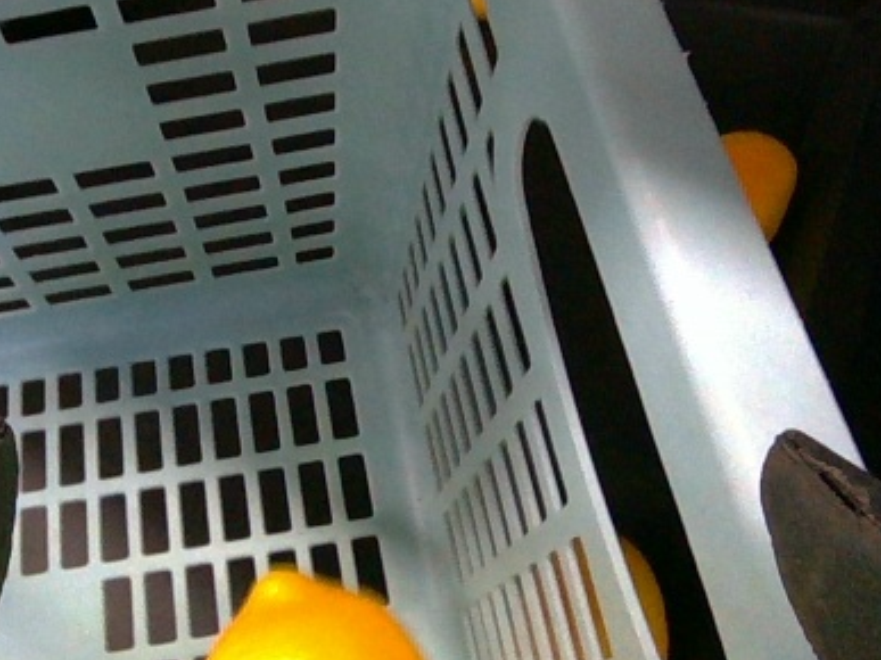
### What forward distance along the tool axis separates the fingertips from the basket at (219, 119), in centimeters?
17.5 cm

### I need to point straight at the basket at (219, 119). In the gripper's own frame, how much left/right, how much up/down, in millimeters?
left: 36 mm / down: 30 mm

